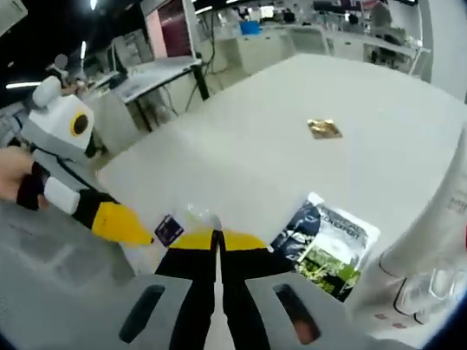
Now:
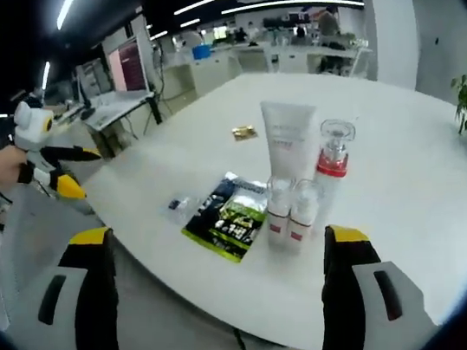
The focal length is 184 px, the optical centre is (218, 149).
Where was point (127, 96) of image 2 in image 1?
[168, 63]
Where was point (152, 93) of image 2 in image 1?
[198, 60]
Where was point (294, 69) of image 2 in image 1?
[351, 57]
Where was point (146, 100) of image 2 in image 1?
[191, 68]
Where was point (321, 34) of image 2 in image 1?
[374, 24]
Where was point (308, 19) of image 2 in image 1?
[360, 7]
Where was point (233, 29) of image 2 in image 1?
[281, 9]
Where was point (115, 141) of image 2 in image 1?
[152, 113]
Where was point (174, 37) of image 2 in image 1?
[219, 13]
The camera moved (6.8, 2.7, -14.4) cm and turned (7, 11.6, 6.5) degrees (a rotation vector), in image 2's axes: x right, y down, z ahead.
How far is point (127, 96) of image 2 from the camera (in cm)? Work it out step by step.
Match in image 1: (168, 63)
Lens distortion: too large to triangulate
Depth ≈ 73.1 cm
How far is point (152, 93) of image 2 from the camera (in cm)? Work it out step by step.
Match in image 1: (198, 60)
Lens distortion: too large to triangulate
Depth ≈ 66.6 cm
